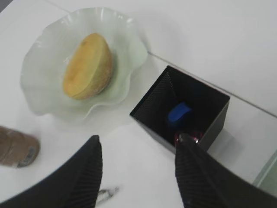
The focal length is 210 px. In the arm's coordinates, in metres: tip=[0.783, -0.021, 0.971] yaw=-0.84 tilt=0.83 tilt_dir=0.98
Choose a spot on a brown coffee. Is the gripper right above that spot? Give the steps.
Brown coffee: at (17, 149)
Going straight down, the gripper lands at: (171, 161)
Gap right in the image ≈ -0.219 m
Gap up in the image ≈ 0.023 m
Image right, in the arm's axes = (cos(yaw), sin(yaw)) = (cos(-0.84), sin(-0.84)) = (0.667, -0.745)
Image up, in the arm's axes = (-sin(yaw), cos(yaw)) = (0.745, 0.667)
Move = gap right × image right + gap up × image up = -0.219 × (0.667, -0.745) + 0.023 × (0.745, 0.667) = (-0.129, 0.178) m
Target = tip + move = (0.783, -0.021) + (-0.129, 0.178) = (0.654, 0.157) m
Length of the move = √((-0.129)² + 0.178²) = 0.220 m
Lined up (within 0.02 m)? 0.220 ≥ 0.02, so no
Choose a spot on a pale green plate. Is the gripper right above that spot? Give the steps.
Pale green plate: at (47, 93)
Going straight down, the gripper lands at: (171, 161)
Gap right in the image ≈ -0.203 m
Gap up in the image ≈ 0.119 m
Image right, in the arm's axes = (cos(yaw), sin(yaw)) = (cos(-0.84), sin(-0.84)) = (0.667, -0.745)
Image up, in the arm's axes = (-sin(yaw), cos(yaw)) = (0.745, 0.667)
Move = gap right × image right + gap up × image up = -0.203 × (0.667, -0.745) + 0.119 × (0.745, 0.667) = (-0.047, 0.231) m
Target = tip + move = (0.783, -0.021) + (-0.047, 0.231) = (0.736, 0.210) m
Length of the move = √((-0.047)² + 0.231²) = 0.236 m
Lined up (within 0.02 m)? 0.236 ≥ 0.02, so no
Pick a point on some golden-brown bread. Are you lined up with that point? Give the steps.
Golden-brown bread: at (89, 67)
Going straight down, the gripper lands at: (171, 161)
Gap right in the image ≈ -0.111 m
Gap up in the image ≈ 0.140 m
Image right, in the arm's axes = (cos(yaw), sin(yaw)) = (cos(-0.84), sin(-0.84)) = (0.667, -0.745)
Image up, in the arm's axes = (-sin(yaw), cos(yaw)) = (0.745, 0.667)
Move = gap right × image right + gap up × image up = -0.111 × (0.667, -0.745) + 0.140 × (0.745, 0.667) = (0.030, 0.176) m
Target = tip + move = (0.783, -0.021) + (0.030, 0.176) = (0.813, 0.155) m
Length of the move = √(0.030² + 0.176²) = 0.179 m
Lined up (within 0.02 m)? 0.179 ≥ 0.02, so no
